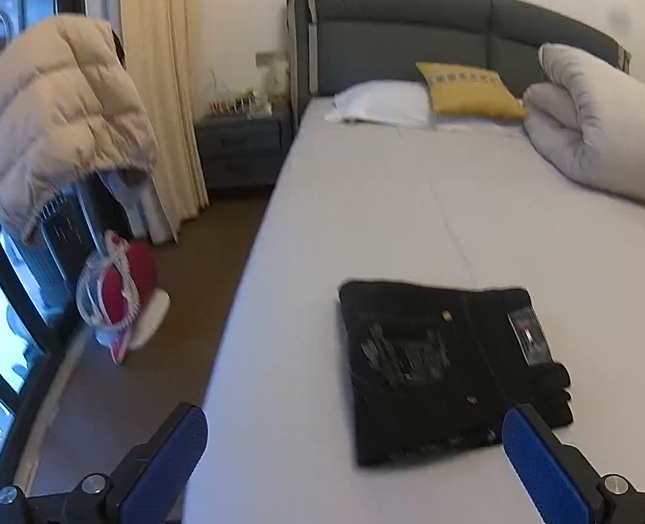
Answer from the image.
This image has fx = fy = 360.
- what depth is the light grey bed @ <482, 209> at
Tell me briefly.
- The light grey bed @ <482, 209> is at a depth of 69.7 cm.
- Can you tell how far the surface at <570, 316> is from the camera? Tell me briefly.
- Looking through the camera, the surface at <570, 316> is about 43.1 cm away.
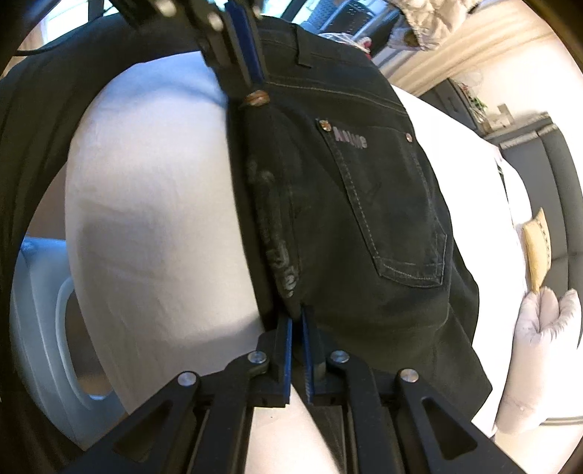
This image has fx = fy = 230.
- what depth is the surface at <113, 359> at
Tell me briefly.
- The surface at <113, 359> is at a depth of 7.4 cm.
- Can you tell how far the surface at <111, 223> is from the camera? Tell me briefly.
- Looking through the camera, the surface at <111, 223> is about 8.8 cm away.
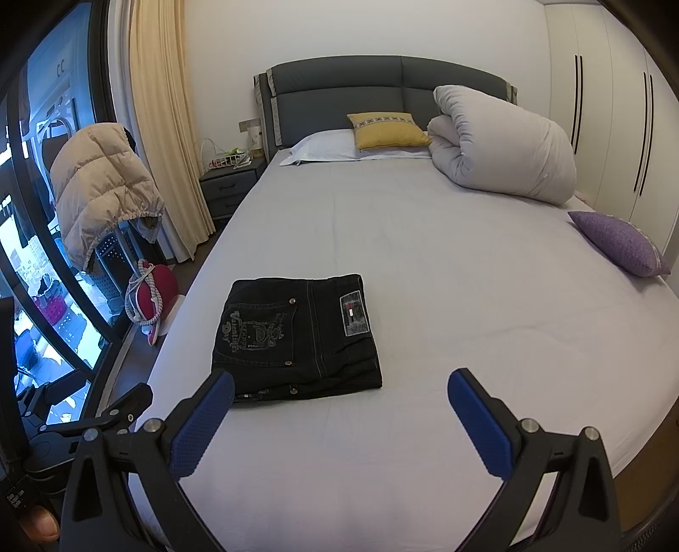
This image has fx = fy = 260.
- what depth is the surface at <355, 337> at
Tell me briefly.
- The surface at <355, 337> is at a depth of 37.9 cm.
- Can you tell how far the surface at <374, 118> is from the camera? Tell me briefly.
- Looking through the camera, the surface at <374, 118> is about 118.9 cm away.
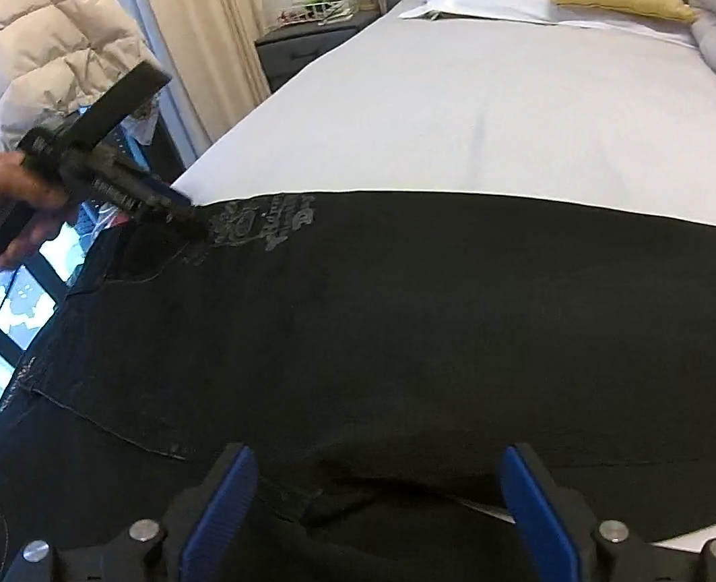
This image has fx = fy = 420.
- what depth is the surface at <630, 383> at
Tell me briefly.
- The surface at <630, 383> is at a depth of 15.9 cm.
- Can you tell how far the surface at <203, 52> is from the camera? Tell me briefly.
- Looking through the camera, the surface at <203, 52> is about 123.2 cm away.
